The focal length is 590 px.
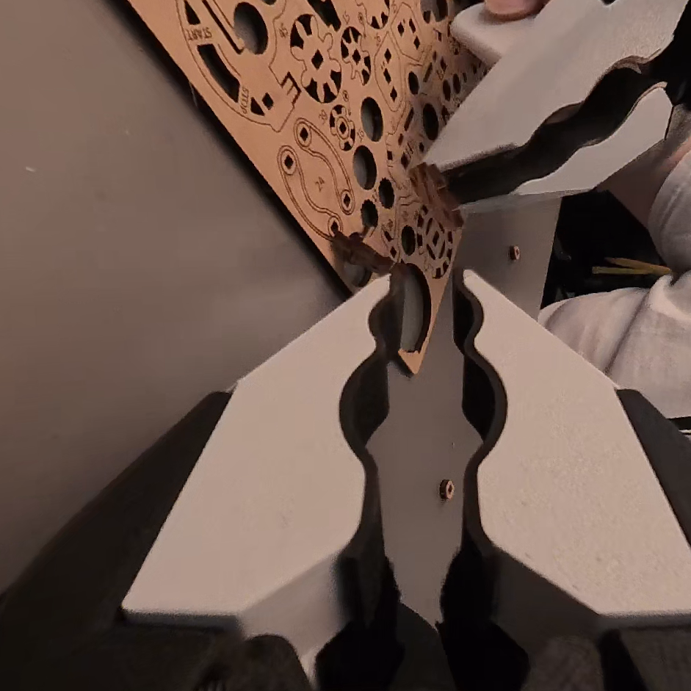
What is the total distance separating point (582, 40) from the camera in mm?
151

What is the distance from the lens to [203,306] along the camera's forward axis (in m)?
0.135

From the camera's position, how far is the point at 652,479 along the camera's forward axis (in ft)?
0.243

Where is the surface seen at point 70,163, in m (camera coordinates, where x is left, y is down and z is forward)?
(0.046, -0.032, 0.111)

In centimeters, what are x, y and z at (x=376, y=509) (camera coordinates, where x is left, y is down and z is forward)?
(-0.5, 2.1, 7.7)

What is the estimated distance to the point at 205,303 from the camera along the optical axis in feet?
0.446

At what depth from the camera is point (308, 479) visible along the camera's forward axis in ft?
0.269

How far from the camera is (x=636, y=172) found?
1.372 ft

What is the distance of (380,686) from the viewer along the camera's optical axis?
0.532 ft

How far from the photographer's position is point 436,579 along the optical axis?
0.762 ft

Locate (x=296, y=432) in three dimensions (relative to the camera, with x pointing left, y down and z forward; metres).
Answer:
(0.006, 0.013, 0.090)

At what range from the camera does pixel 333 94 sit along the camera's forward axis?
16.9 centimetres

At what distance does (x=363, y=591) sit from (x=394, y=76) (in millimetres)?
170
